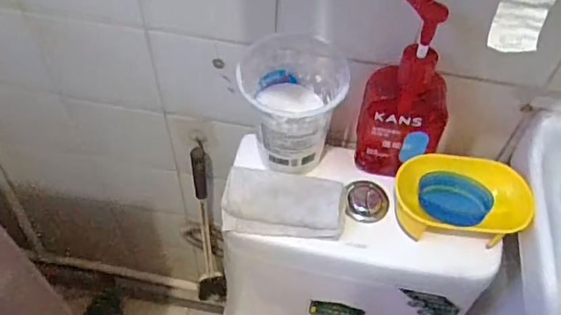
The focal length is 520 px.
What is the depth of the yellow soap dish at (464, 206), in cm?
59.8
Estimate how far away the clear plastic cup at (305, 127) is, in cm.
60.7
